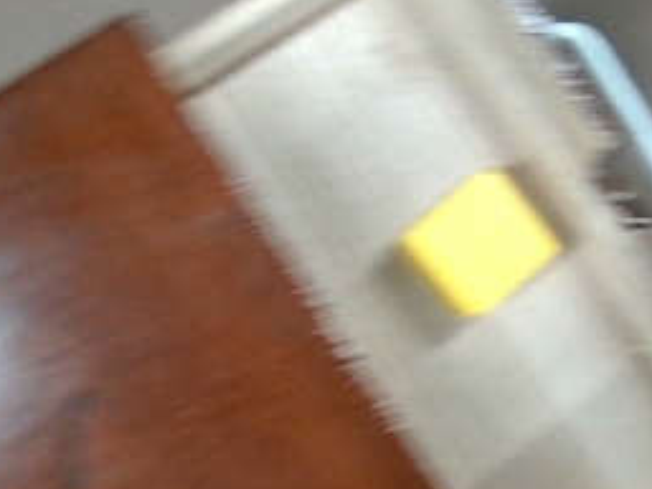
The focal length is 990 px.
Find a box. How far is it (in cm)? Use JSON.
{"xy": [59, 467], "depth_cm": 37.7}
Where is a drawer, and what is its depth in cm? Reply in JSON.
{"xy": [617, 447], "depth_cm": 50.0}
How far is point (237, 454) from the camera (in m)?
0.39
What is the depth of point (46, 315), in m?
0.37
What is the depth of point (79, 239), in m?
0.37
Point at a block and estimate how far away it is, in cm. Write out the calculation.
Location: (480, 244)
Edge pixels: (430, 286), (532, 202)
Size in the image = √((532 − 430)² + (286 − 202)²) = 132 px
True size ≈ 6.1 cm
Distance from the camera = focal length × true size / size in the image = 990 × 6.1 / 132 = 45.8 cm
